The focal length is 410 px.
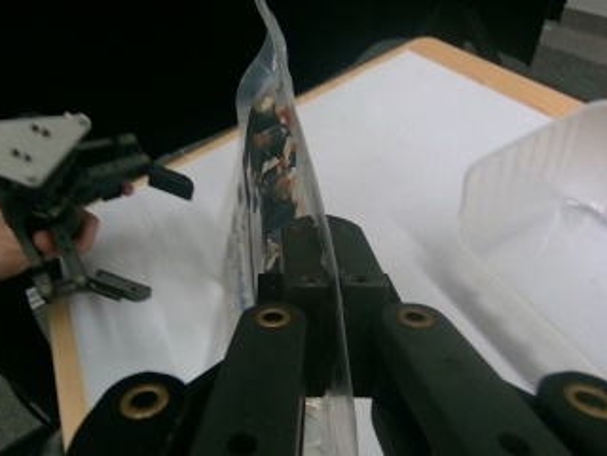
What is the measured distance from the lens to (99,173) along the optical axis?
1.003 ft

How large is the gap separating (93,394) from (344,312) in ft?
1.068

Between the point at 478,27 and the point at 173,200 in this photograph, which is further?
the point at 478,27

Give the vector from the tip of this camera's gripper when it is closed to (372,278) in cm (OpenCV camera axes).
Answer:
(1.1, 0.2, -2.9)

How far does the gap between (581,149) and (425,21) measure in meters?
1.324

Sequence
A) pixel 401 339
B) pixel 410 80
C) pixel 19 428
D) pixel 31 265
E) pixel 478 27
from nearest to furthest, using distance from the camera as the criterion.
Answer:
pixel 401 339 → pixel 31 265 → pixel 410 80 → pixel 19 428 → pixel 478 27

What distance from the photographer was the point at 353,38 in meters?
1.389

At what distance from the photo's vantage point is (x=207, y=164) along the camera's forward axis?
0.478 metres

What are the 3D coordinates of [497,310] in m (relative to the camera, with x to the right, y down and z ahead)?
(0.142, 0.060, 0.308)

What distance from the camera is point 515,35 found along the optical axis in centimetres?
129.1

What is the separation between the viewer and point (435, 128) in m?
0.443

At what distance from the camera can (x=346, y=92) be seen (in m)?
0.514

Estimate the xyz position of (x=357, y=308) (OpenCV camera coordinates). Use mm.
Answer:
(10, 16, 81)

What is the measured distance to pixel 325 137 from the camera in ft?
1.534

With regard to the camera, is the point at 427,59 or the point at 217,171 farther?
the point at 427,59

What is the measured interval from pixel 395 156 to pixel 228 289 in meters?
0.215

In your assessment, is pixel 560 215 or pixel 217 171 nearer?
pixel 560 215

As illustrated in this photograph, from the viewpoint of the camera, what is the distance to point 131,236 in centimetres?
42.5

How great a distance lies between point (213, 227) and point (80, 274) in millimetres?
152

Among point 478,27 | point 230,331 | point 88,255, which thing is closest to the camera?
point 230,331

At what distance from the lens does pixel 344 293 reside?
81mm

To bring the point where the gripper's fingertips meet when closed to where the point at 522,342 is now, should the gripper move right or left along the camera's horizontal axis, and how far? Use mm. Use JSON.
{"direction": "right", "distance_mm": 148}

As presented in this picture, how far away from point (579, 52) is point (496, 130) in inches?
57.14

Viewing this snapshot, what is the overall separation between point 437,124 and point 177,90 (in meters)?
0.717

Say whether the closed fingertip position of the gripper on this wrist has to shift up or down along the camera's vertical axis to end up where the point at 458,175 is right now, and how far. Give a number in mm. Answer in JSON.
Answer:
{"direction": "up", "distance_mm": 58}

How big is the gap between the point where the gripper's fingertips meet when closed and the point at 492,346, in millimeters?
233

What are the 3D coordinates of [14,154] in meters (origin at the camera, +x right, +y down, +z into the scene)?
(-0.184, -0.047, 0.251)
